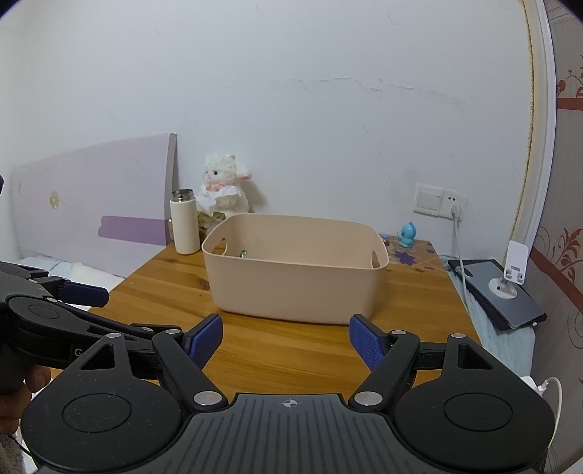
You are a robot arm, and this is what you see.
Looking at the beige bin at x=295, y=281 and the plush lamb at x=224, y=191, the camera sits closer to the beige bin.
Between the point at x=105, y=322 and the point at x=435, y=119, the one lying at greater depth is the point at x=435, y=119.
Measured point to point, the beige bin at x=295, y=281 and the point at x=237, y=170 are 48.0 cm apart.
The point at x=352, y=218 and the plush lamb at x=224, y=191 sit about 39.3 cm from each other.
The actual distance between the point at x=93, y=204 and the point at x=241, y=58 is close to 80.3 cm.
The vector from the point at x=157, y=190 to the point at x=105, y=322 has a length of 82.2 cm.
